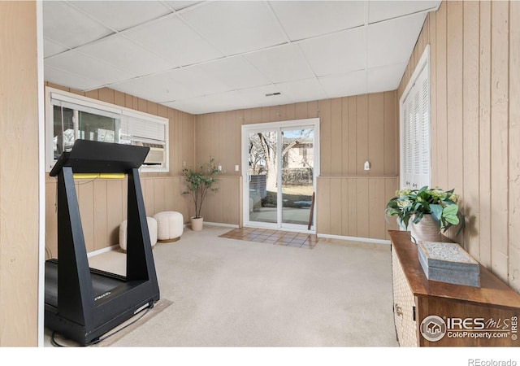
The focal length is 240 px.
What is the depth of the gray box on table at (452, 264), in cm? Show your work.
Edges: (418, 258), (479, 267)
True span ≈ 24.4 cm
Span in pixels = √((479 - 418)² + (267 - 258)²) = 62 px
Distance = focal length × true span / span in pixels = 240 × 24.4 / 62 = 94.5 cm
